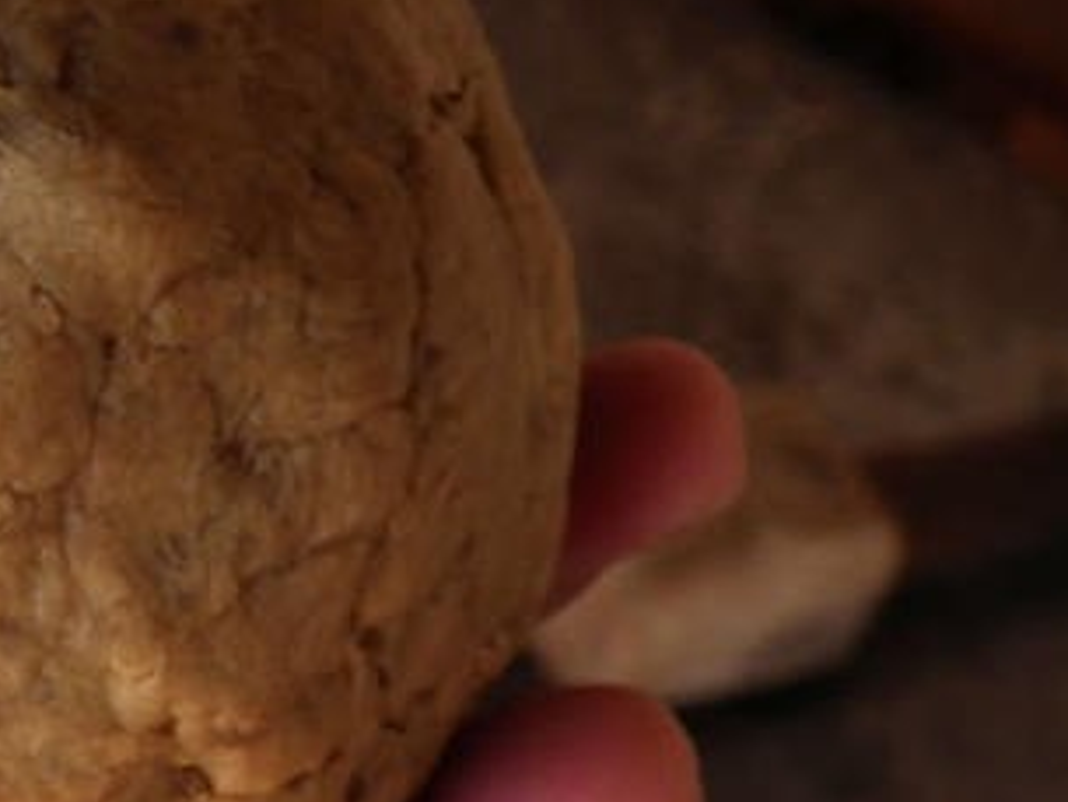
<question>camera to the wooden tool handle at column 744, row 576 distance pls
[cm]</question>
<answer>around 59.9 centimeters</answer>
